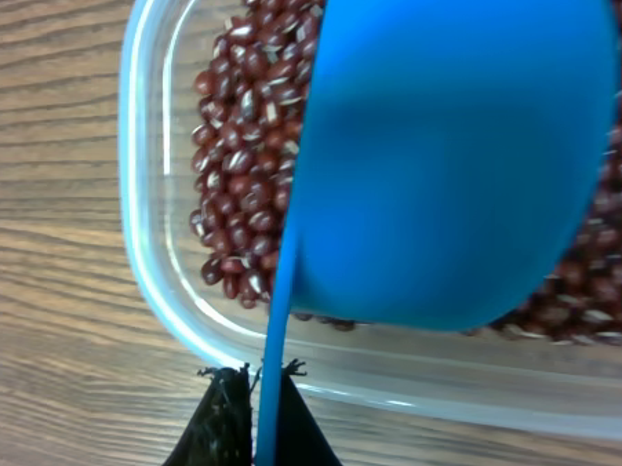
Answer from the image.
Which is the closer of the two, pixel x=149, y=26 or pixel x=47, y=44?
pixel x=149, y=26
Quick one: depth of pixel x=355, y=388 (m)? Leave out the unit.
0.181
closer to camera: pixel x=175, y=7 or pixel x=69, y=53?
pixel x=175, y=7
How far back from the lens is pixel x=7, y=68 (m)? Leave out the unit.
0.185
How far from the camera would you say pixel x=94, y=270 is (m)? Leave out the unit.
0.195
